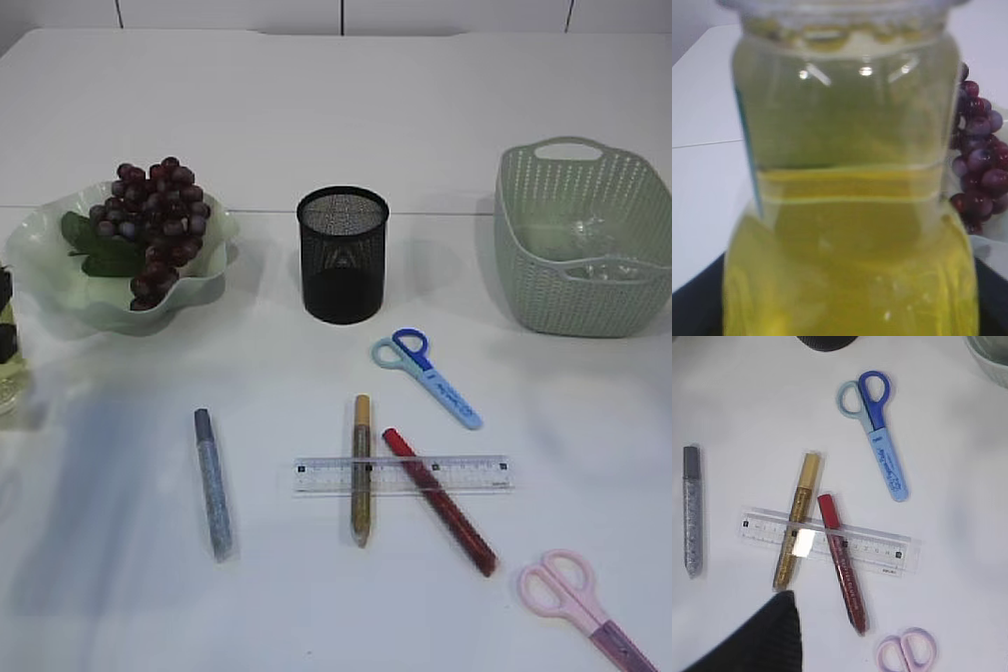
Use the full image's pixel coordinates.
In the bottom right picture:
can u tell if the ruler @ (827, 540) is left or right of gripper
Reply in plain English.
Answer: Hmm, left.
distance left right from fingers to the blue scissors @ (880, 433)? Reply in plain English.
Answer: 1.6 cm to the left, roughly.
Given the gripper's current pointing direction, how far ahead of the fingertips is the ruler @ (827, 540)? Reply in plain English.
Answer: Close to 26.7 cm.
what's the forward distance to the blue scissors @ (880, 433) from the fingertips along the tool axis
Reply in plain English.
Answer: It's 30.3 cm.
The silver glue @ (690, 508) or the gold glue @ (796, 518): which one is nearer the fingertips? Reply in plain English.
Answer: It's the gold glue.
